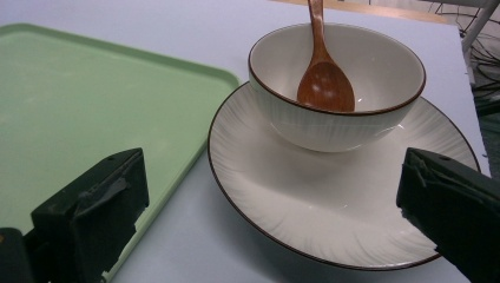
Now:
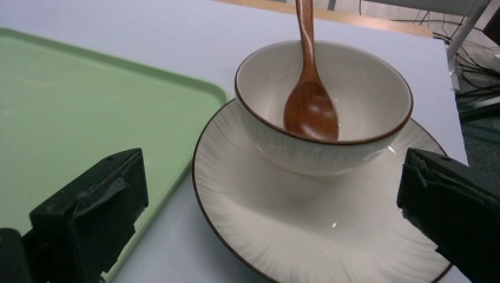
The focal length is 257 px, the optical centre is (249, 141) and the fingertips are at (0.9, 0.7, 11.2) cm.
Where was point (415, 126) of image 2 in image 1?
[428, 106]
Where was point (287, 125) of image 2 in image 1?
[300, 101]
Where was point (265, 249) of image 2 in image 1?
[280, 221]
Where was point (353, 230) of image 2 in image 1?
[366, 206]
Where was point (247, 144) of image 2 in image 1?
[260, 124]
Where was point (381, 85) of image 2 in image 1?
[393, 63]
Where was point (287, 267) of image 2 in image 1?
[301, 238]
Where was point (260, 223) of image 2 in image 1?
[274, 198]
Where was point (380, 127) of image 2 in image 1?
[392, 101]
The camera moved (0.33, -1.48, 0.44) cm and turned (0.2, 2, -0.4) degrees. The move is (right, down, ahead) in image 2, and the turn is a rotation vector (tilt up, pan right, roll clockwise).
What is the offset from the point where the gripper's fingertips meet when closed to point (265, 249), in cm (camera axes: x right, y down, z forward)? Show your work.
Same point in image 1: (280, 221)
Lens distortion: small
With the camera's turn undone = (280, 221) rotated by (-0.2, -2, 0.4) degrees = (270, 222)
Parallax in y = 222 - 249 = -27 px
Pixels from centre = 222 - 141 = 81 px
Depth = (focal length · move down - pixels from centre · move ahead) / parallax = (257 · (-1.48) - 81 · 0.44) / (-27) = (-380.36 - 35.64) / (-27) = -416 / (-27) = 15.4 cm
Right of the camera = (x - centre x) · depth / focal length = (265 - 249) · 15.4 / 257 = 1.0 cm
Down from the camera = (y - centre y) · depth / focal length = (249 - 141) · 15.4 / 257 = 6.5 cm
From the fingertips = (right, down, depth) - fingertips = (1.0, 6.5, 15.4) - (0.9, 0.7, 11.2) = (0.1, 5.8, 4.2) cm
Between the fingers? no
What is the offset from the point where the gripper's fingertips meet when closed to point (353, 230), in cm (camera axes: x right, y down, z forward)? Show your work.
Same point in image 1: (366, 206)
Lens distortion: small
With the camera's turn undone = (366, 206) rotated by (-0.2, -2, 0.4) degrees = (355, 207)
Parallax in y = 207 - 230 = -23 px
Pixels from centre = 207 - 141 = 66 px
Depth = (focal length · move down - pixels from centre · move ahead) / parallax = (257 · (-1.48) - 66 · 0.44) / (-23) = (-380.36 - 29.04) / (-23) = -409.4 / (-23) = 17.8 cm
Right of the camera = (x - centre x) · depth / focal length = (353 - 249) · 17.8 / 257 = 7.2 cm
Down from the camera = (y - centre y) · depth / focal length = (230 - 141) · 17.8 / 257 = 6.2 cm
From the fingertips = (right, down, depth) - fingertips = (7.2, 6.2, 17.8) - (0.9, 0.7, 11.2) = (6.3, 5.5, 6.6) cm
Between the fingers? no
